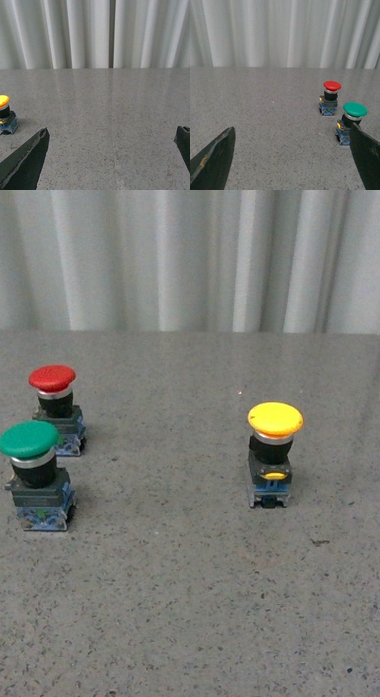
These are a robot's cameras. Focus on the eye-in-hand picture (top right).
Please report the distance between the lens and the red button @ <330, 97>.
About 0.360 m from the camera.
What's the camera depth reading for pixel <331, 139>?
Roughly 0.311 m.
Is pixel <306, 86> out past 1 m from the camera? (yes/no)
no
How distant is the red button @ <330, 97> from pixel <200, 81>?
I'd say 0.433 m.
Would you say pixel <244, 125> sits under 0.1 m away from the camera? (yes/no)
no
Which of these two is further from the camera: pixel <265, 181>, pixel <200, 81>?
Pixel <200, 81> lies farther out.
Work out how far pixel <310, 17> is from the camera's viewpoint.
I'd say 0.601 m.
